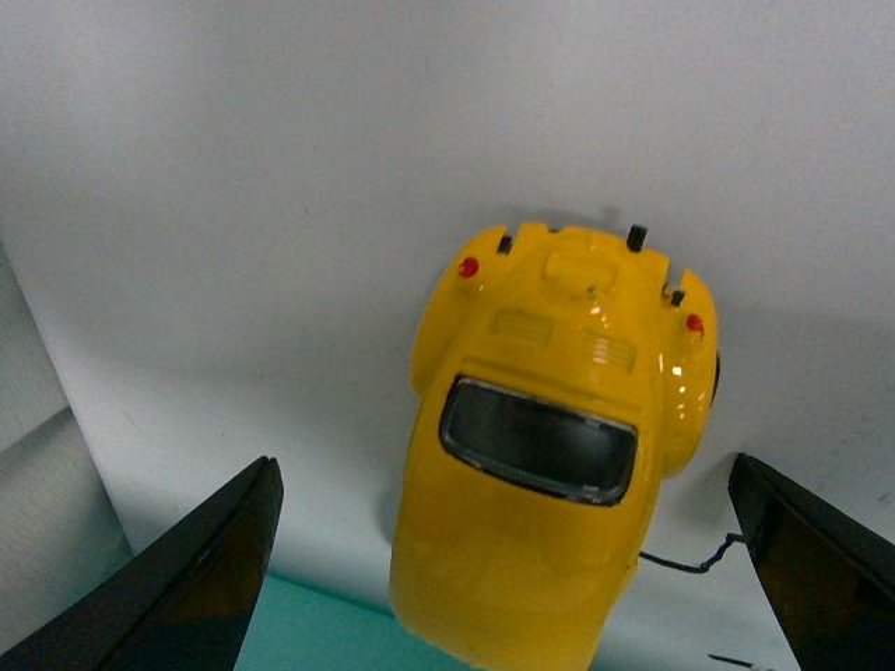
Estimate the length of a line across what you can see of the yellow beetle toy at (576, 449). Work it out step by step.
Real size ≈ 4.2 cm
Edge pixels: (412, 432), (687, 461)
Apparent size = √((687 - 412)² + (461 - 432)²) = 277 px
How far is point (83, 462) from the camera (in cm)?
18.6
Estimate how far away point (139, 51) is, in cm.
10.1
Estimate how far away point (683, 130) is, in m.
0.080
